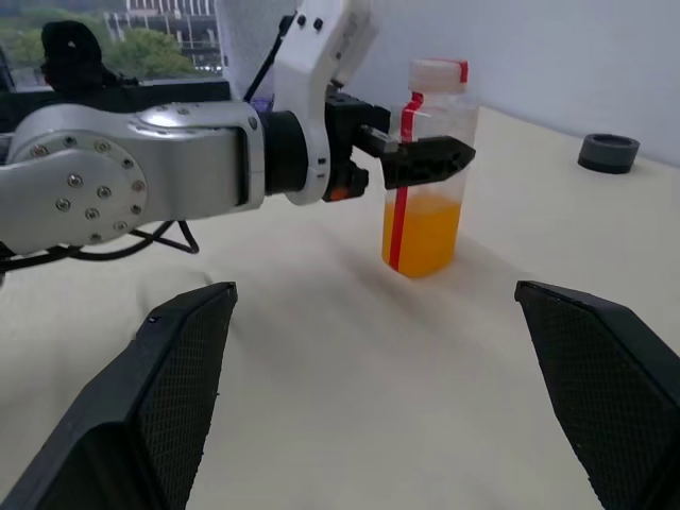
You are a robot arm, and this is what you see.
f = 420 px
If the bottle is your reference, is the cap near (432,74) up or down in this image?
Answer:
Up
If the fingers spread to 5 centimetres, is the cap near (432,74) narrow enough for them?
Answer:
Yep
